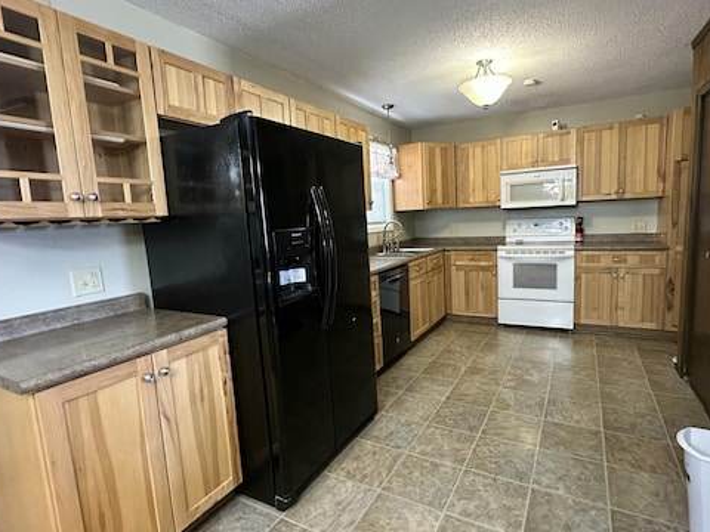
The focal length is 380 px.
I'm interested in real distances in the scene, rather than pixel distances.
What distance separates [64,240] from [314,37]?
1.82 meters

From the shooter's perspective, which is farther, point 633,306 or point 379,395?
point 633,306

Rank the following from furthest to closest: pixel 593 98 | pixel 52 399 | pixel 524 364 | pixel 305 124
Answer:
pixel 593 98
pixel 524 364
pixel 305 124
pixel 52 399

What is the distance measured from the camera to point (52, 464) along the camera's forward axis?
3.97 feet

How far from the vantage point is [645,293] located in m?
3.49

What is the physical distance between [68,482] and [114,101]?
5.06ft

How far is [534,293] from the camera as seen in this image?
395 cm

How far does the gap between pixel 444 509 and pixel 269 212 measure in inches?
61.1

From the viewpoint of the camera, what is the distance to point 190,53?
7.71ft

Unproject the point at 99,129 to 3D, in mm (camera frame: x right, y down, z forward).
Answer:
(-1121, -607, 1767)

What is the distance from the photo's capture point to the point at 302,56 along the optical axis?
8.98 feet

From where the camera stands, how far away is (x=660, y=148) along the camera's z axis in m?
3.50

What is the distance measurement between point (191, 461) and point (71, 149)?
1.32m

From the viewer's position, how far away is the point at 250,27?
7.57 ft

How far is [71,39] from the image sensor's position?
1.53 m

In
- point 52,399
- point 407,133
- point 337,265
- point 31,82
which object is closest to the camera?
point 52,399

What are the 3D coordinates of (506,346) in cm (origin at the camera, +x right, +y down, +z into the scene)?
(151, 79, 363)

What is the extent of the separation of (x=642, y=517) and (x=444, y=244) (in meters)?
3.70

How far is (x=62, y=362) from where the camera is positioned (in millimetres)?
1289

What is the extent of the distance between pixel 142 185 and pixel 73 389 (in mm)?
934

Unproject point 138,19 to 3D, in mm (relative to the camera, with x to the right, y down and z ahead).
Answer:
(-1141, -1311, 2103)

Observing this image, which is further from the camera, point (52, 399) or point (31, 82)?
point (31, 82)

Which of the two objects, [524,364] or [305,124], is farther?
[524,364]
